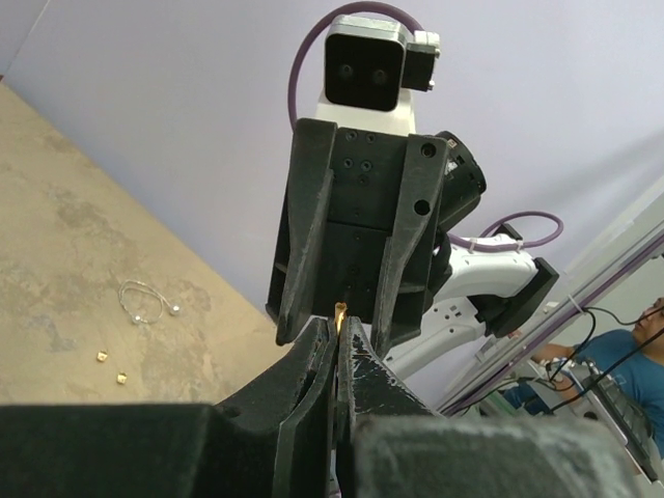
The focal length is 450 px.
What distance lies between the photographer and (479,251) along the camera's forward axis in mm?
465

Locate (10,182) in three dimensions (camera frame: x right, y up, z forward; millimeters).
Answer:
(-449, 94, 651)

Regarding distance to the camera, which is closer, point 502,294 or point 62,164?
point 502,294

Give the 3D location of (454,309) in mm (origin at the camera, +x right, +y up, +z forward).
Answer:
(156, -77, 552)

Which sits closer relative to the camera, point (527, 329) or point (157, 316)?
point (157, 316)

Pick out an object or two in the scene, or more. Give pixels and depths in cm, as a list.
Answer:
- table [8,239]: 57.3 cm

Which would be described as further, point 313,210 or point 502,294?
point 502,294

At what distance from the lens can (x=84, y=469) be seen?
3.1 centimetres

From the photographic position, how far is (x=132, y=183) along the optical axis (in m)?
0.861

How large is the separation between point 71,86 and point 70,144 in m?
0.110

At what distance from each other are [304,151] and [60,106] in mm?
822

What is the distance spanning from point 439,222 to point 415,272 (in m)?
0.111

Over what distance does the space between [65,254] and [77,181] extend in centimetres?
19.3

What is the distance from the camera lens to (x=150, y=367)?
0.579 m

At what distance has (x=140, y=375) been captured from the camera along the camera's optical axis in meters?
0.559

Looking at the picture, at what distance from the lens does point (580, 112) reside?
2.481 feet

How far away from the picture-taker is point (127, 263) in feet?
2.281

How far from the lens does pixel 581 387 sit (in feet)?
2.085
